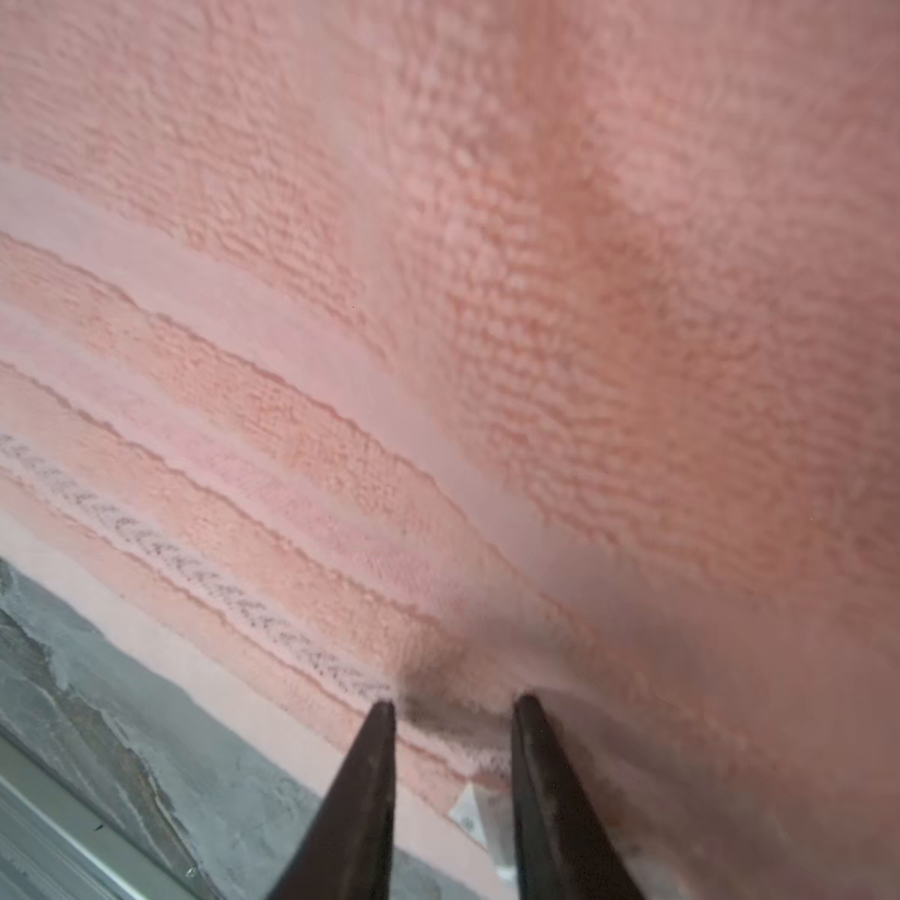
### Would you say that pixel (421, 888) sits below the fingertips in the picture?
yes

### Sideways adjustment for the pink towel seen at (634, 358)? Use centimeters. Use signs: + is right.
2.4

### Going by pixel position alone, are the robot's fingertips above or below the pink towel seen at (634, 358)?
below

